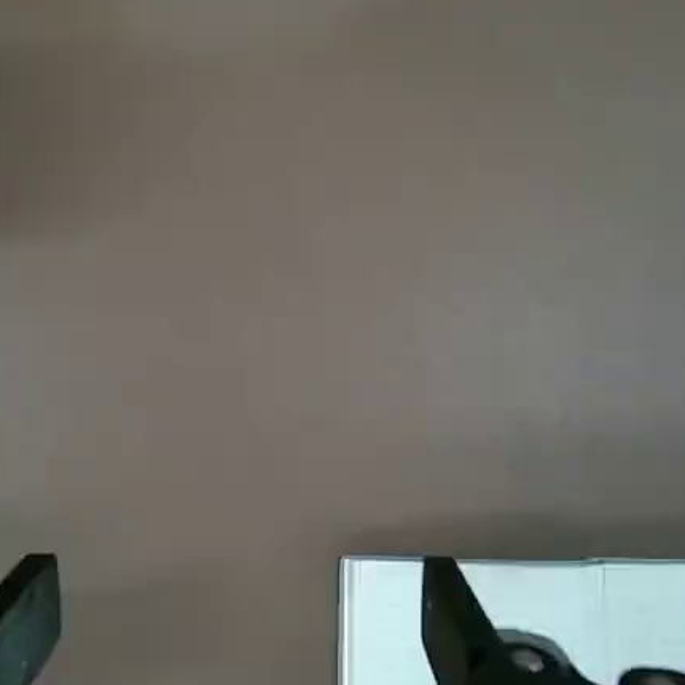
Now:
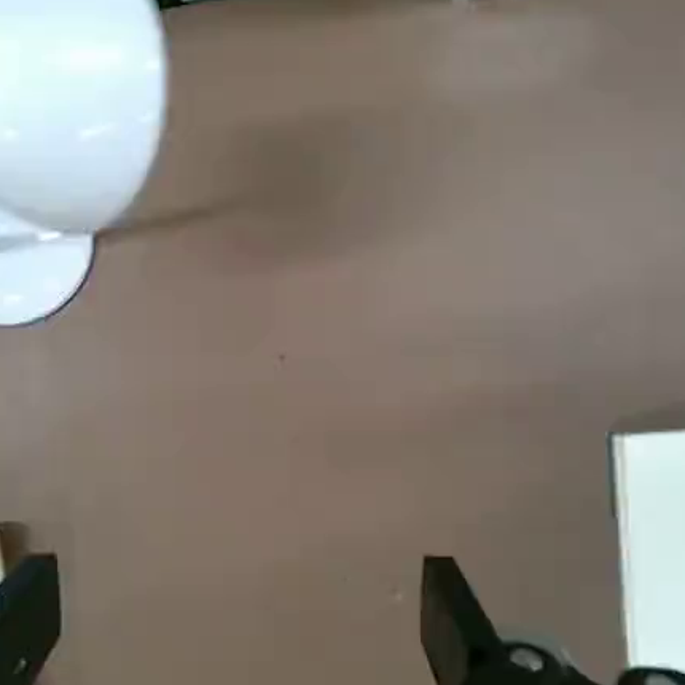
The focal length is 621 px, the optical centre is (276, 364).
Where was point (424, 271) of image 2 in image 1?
[86, 285]
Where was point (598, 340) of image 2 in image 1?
[335, 412]
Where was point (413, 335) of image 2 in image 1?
[56, 374]
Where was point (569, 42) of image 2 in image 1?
[328, 3]
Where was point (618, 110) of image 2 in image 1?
[390, 97]
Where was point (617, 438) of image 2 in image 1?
[347, 562]
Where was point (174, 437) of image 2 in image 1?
out of view
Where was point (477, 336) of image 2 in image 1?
[152, 387]
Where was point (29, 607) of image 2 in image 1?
on the gripper
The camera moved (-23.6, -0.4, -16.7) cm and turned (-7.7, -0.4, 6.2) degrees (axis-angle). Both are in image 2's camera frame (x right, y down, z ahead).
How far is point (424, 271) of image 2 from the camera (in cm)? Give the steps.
Match in image 1: (86, 285)
Lens distortion: small
With the camera's turn undone = (86, 285) rotated by (7.7, 0.4, -6.2) degrees = (74, 220)
Parallax in x = 74 - 424 = -350 px
Pixels from centre = 74 - 276 = -202 px
Depth = (focal length * move right - pixels from centre * move ahead) / parallax = (621 * (-23.6) - (-202) * (-16.7)) / (-350) = (-14655.6 - 3373.4) / (-350) = -18029 / (-350) = 51.5 cm
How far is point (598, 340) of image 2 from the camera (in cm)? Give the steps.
Match in image 1: (335, 412)
Lens distortion: small
With the camera's turn undone = (335, 412) rotated by (7.7, 0.4, -6.2) degrees = (340, 322)
Parallax in x = 340 - 598 = -258 px
Pixels from centre = 340 - 276 = 64 px
Depth = (focal length * move right - pixels from centre * move ahead) / parallax = (621 * (-23.6) - 64 * (-16.7)) / (-258) = (-14655.6 - (-1068.8)) / (-258) = -13586.8 / (-258) = 52.7 cm
